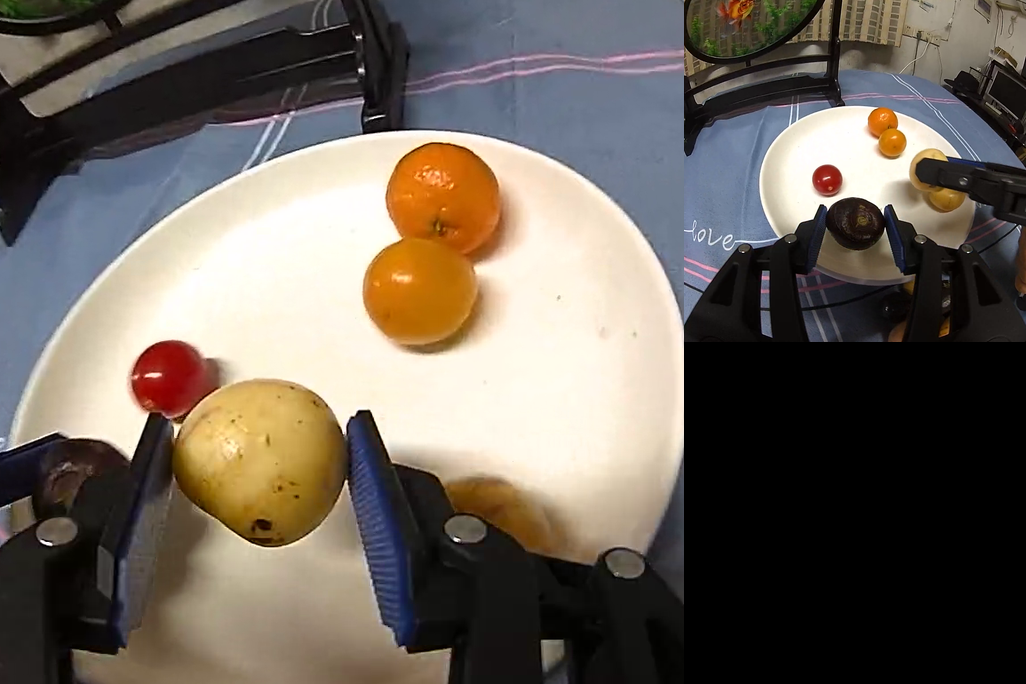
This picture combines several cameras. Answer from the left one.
Query: How wide does the hand have to open to take the yellow fruit near [262, 474], in cm? Digits only.
Result: 3.7
